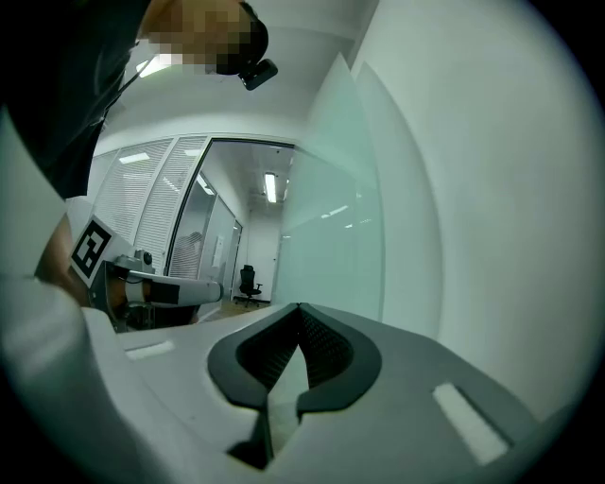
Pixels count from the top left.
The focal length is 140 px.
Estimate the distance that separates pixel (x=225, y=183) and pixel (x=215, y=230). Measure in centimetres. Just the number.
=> 84
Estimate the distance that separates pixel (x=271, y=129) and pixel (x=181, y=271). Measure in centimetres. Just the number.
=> 187
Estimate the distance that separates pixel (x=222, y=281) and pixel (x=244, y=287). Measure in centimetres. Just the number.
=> 81
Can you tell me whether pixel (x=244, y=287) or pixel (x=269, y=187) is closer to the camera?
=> pixel (x=269, y=187)
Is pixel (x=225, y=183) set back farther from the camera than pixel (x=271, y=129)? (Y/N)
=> Y.
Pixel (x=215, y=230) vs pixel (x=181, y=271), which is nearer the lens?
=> pixel (x=181, y=271)
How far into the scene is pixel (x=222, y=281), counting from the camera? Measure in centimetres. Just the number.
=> 276
